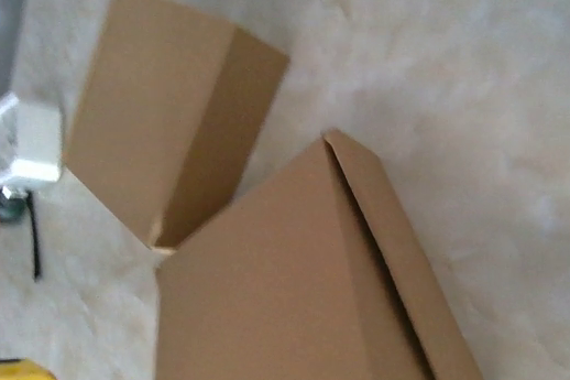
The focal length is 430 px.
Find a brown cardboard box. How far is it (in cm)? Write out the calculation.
Pixel: (179, 91)
Endpoints: (129, 227), (206, 14)
Size in the image = √((206 - 129)² + (227 - 14)²) = 226 px
Physical size ≈ 14.7 cm
Distance from the camera = focal length × physical size / size in the image = 430 × 14.7 / 226 = 28.0 cm
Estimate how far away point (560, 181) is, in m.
0.199
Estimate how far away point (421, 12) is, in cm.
24.2
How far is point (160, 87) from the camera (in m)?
0.286
